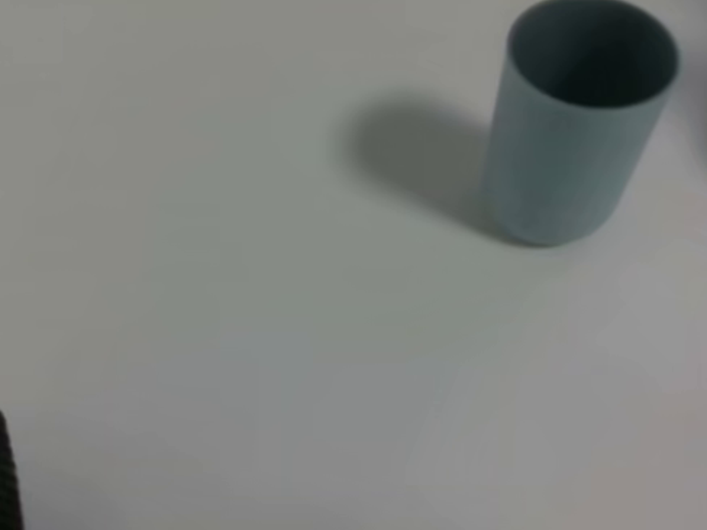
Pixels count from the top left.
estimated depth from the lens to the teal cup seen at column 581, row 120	346 millimetres.
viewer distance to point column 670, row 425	368 millimetres.
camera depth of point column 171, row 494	346 millimetres.
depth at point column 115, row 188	438 millimetres.
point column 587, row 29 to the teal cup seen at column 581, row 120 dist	55 millimetres.
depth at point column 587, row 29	378 millimetres.
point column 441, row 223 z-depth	431 millimetres.
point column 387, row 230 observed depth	427 millimetres.
